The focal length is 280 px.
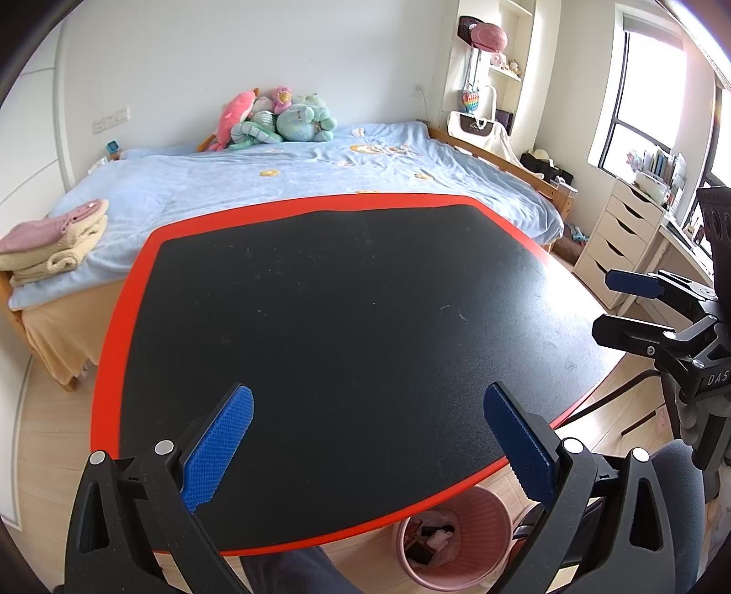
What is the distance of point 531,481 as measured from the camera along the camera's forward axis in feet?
0.202

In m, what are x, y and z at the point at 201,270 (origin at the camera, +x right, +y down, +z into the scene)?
(-0.227, -0.053, 0.331)

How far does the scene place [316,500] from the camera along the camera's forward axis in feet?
0.551

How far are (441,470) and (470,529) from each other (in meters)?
0.447

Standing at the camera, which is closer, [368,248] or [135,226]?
[368,248]

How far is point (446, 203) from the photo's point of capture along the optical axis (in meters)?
0.574

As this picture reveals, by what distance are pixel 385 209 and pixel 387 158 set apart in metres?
0.688

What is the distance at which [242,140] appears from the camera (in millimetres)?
1051

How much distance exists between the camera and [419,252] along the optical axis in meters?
0.408

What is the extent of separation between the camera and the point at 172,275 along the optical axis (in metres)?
0.318

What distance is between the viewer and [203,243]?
14.85 inches

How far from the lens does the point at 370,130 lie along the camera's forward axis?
4.479ft

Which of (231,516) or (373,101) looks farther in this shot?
(373,101)

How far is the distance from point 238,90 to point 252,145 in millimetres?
420

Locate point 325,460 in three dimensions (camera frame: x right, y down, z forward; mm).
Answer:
(-33, 116, 191)

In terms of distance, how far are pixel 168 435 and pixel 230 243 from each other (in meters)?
0.293

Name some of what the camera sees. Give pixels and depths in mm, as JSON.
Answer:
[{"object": "blue-sheeted bed", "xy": [293, 183], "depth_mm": 733}]
